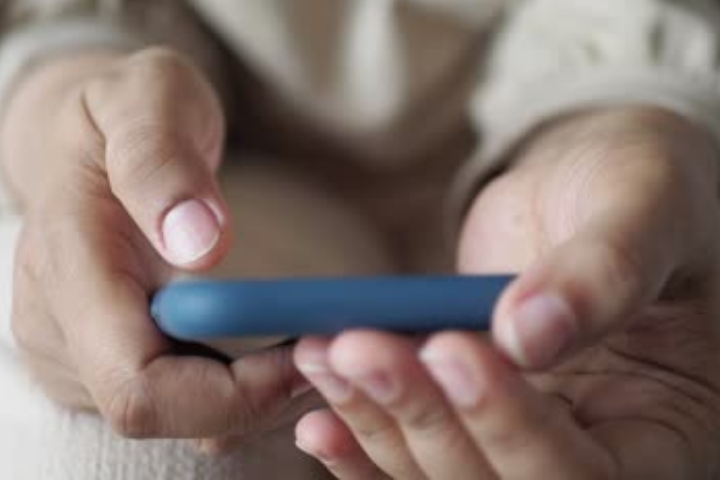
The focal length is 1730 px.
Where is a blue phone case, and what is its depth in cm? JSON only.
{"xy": [325, 305], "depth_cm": 55.0}
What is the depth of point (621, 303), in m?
0.570
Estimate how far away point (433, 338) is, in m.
0.557
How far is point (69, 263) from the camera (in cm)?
65.7
